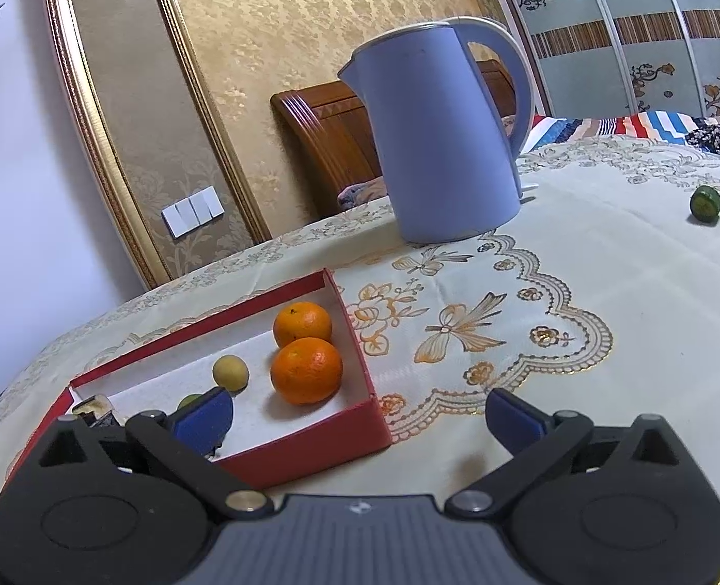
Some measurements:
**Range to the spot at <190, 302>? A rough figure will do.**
53 centimetres.

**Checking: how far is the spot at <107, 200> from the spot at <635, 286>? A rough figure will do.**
109 centimetres.

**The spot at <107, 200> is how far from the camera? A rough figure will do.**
84 centimetres.

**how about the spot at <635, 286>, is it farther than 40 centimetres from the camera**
No.

